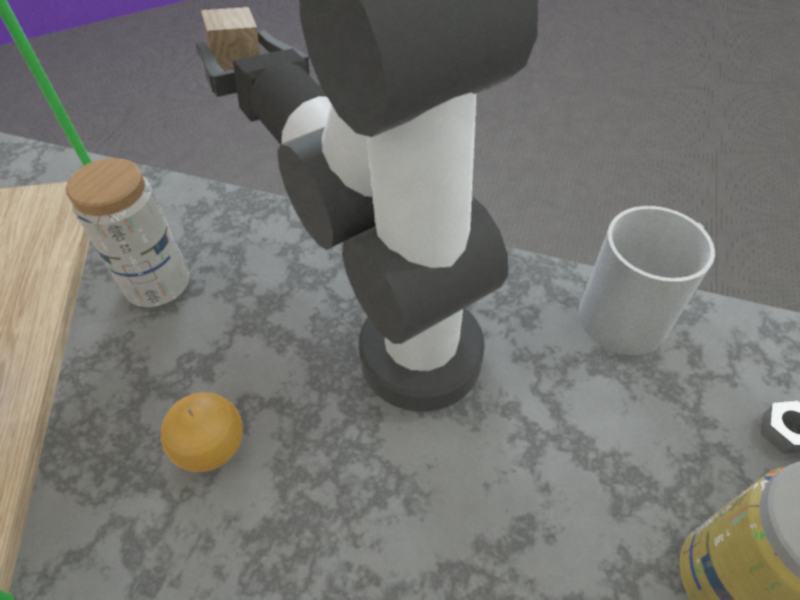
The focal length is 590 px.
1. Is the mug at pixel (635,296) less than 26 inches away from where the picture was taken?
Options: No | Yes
Yes
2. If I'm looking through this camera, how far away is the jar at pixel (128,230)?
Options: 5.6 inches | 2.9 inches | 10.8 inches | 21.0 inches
21.0 inches
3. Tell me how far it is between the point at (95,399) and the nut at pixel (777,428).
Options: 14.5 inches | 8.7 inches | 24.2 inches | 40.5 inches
24.2 inches
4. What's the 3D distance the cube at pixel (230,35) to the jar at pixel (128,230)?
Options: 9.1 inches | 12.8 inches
9.1 inches
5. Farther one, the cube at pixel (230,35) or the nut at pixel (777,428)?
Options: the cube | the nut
the cube
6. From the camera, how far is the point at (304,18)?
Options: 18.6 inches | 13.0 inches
13.0 inches
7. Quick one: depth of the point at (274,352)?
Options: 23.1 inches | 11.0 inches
23.1 inches
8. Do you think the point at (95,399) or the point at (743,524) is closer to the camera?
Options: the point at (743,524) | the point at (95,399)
the point at (743,524)
